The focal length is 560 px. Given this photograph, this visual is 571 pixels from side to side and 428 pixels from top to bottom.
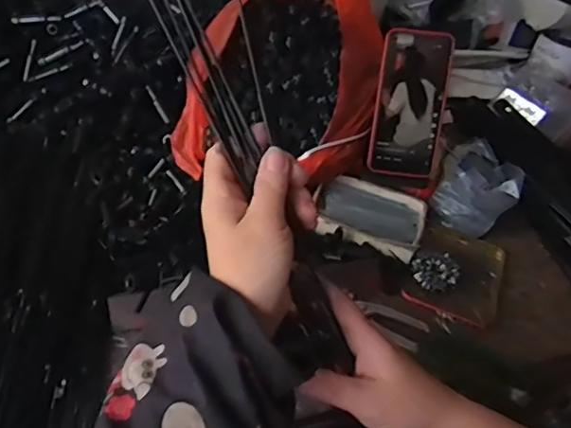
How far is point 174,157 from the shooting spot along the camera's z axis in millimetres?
620

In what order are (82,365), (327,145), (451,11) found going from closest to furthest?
(82,365) → (327,145) → (451,11)

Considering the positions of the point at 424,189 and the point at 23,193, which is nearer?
the point at 23,193

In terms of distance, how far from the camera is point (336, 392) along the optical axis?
0.36 meters

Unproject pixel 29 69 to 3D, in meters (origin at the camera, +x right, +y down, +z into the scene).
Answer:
(-0.341, -0.193, 0.728)

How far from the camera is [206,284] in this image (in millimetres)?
335

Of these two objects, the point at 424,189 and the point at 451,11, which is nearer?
the point at 424,189

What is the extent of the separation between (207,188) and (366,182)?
37.1 centimetres

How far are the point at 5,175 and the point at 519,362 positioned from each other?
0.58 m

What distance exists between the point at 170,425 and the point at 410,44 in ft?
1.64

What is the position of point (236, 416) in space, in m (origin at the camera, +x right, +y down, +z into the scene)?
(-0.027, 0.112, 0.308)

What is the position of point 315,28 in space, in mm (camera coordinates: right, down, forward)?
(37, -229, 695)

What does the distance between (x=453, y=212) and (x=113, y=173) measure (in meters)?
0.40

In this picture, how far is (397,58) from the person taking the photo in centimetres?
64.4

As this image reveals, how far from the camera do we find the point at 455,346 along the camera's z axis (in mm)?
575

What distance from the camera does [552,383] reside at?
1.879ft

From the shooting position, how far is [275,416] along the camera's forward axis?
0.33 m

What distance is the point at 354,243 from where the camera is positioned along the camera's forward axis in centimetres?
64.0

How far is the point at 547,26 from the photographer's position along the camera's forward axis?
2.901ft

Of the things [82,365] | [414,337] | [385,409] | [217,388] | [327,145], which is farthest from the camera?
[327,145]

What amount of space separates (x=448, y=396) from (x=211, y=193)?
20.6 centimetres

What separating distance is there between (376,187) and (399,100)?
0.348 feet

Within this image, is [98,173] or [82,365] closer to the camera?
[82,365]
